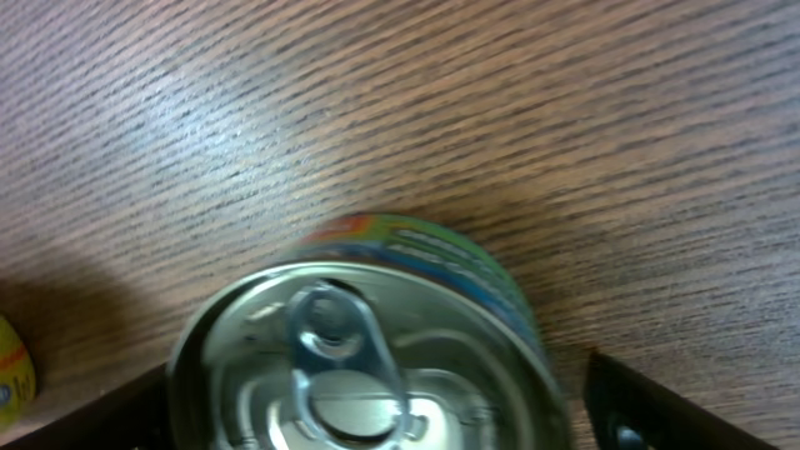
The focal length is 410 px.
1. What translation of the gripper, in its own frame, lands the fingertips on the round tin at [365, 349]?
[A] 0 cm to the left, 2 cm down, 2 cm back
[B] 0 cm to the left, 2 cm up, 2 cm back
[B]
